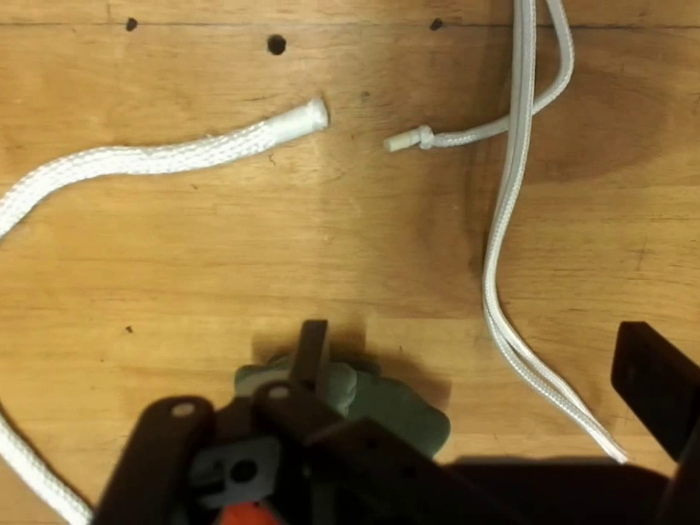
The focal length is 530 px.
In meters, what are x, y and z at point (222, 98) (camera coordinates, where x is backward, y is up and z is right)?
(-0.273, 0.083, -0.064)

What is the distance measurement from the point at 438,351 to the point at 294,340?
0.279 feet

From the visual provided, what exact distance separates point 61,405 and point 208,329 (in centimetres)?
11.1

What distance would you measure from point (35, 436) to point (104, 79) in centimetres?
22.9

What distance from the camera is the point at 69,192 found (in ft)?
0.97

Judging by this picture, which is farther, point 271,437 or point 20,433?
point 20,433

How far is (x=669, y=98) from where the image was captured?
0.847 feet

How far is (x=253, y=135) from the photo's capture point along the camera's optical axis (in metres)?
0.27

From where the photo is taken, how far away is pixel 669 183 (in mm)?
272

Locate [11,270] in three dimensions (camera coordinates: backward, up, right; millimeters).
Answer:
(-311, -4, -191)

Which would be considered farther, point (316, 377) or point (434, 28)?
point (434, 28)

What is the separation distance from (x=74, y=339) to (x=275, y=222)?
14.3 centimetres

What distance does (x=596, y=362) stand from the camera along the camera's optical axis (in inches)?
12.11

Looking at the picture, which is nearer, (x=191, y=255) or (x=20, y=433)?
(x=191, y=255)

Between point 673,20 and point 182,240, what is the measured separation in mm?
270

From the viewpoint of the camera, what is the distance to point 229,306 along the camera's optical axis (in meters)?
0.31

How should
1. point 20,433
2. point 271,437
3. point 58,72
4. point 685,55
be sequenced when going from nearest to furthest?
point 271,437 → point 685,55 → point 58,72 → point 20,433

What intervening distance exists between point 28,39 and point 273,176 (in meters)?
0.13

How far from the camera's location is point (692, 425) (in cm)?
12.1

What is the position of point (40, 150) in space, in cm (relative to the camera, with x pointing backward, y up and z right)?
(-28.8, 5.9, -16.2)

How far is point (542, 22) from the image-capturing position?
0.824ft

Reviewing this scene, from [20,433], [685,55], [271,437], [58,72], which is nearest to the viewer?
[271,437]

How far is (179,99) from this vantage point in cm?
27.5
